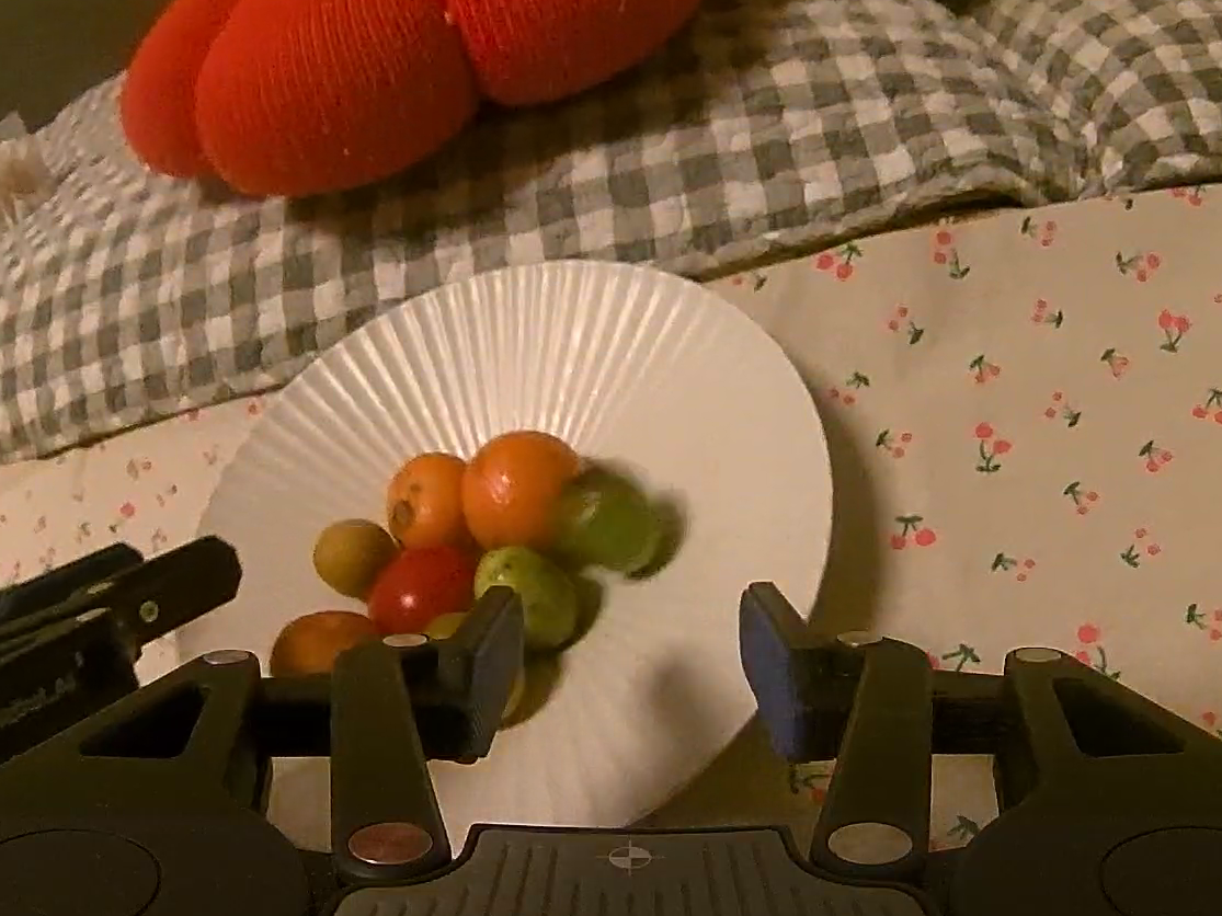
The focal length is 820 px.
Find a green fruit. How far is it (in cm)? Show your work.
Position in the image: (543, 587)
Opposite edges: (487, 553), (572, 635)
Span in pixels = sqrt((572 - 487)^2 + (635 - 553)^2) = 118 px
Actual span ≈ 3.4 cm
Distance = focal length * actual span / span in pixels = 820 * 3.4 / 118 = 23.6 cm
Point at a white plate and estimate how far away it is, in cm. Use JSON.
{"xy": [652, 375], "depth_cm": 27.1}
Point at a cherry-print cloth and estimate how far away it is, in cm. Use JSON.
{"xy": [1152, 438], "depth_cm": 23.0}
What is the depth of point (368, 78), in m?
0.292
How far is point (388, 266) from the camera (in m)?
0.345
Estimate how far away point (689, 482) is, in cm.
25.0
